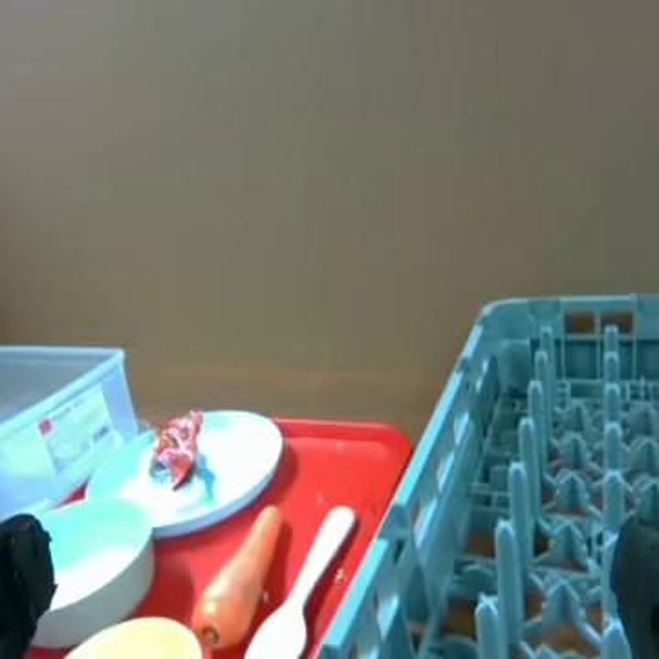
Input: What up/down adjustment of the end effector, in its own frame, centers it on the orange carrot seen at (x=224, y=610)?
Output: down 236 millimetres
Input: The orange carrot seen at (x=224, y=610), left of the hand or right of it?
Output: left
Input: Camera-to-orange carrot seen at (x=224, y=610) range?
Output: about 361 millimetres
